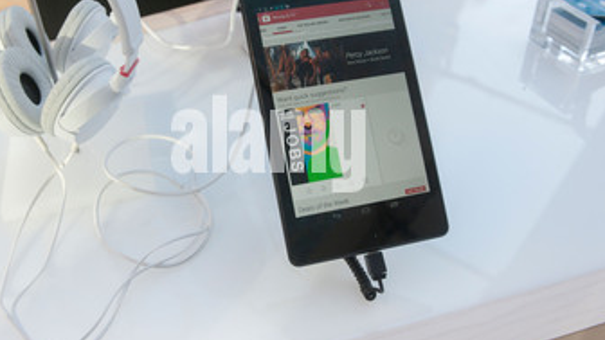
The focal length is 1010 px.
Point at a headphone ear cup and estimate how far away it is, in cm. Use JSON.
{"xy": [20, 87], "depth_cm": 71.5}
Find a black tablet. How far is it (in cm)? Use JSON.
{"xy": [341, 110], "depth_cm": 69.5}
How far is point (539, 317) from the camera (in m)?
0.657
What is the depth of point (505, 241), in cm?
70.3
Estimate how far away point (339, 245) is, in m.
0.678
